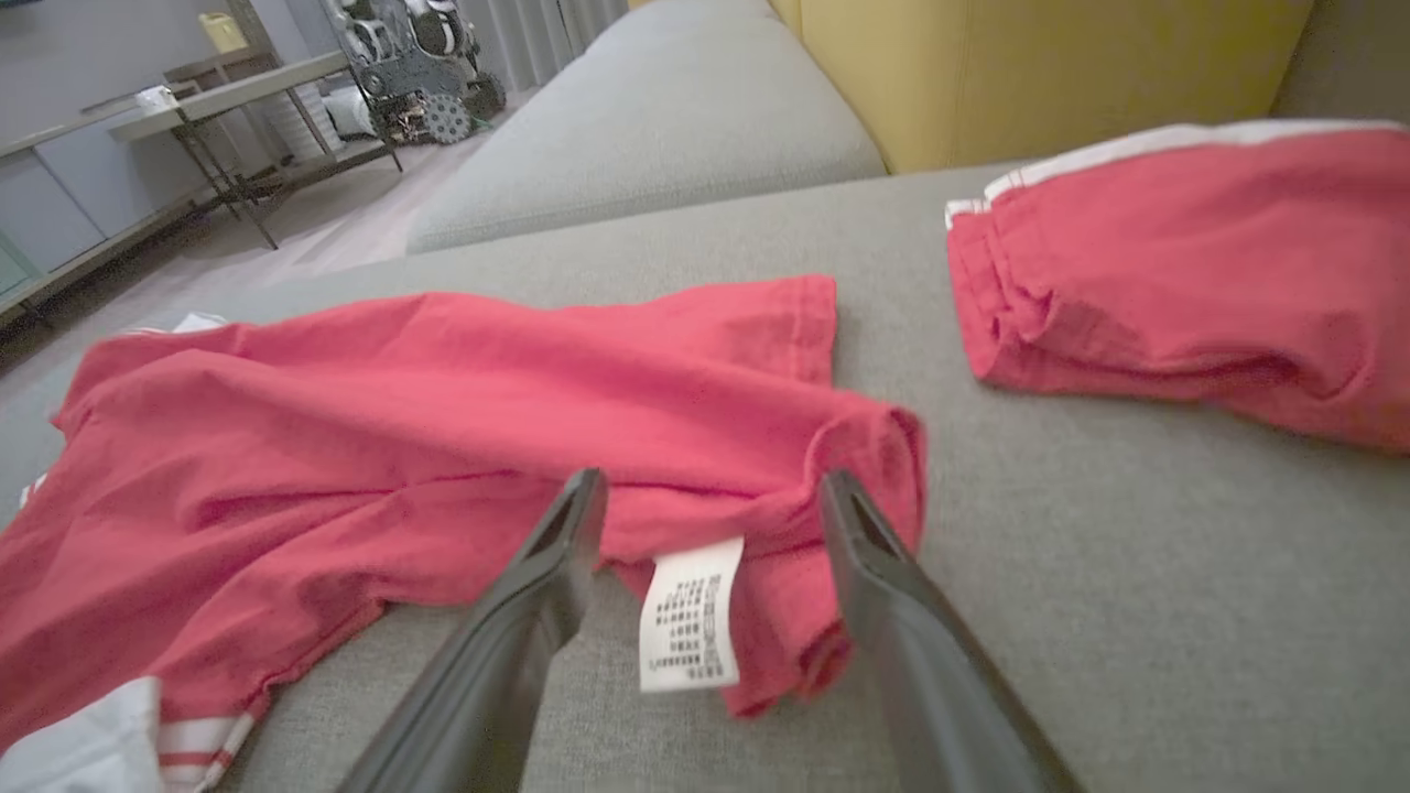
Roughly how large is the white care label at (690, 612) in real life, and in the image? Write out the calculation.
Physical span ~ 2.9 cm
Opposite edges: (687, 689), (693, 550)
Apparent span = sqrt((693 - 687)**2 + (689 - 550)**2) = 139 px
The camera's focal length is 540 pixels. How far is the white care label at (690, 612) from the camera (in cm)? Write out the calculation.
Depth = focal length * physical span / apparent span = 540 * 2.9 / 139 = 11.3 cm
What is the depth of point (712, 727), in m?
0.14
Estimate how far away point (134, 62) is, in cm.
208.1
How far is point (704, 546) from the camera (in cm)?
12.6
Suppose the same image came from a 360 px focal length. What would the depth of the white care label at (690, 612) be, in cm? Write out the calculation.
Depth = focal length * physical span / apparent span = 360 * 2.9 / 139 = 7.5 cm
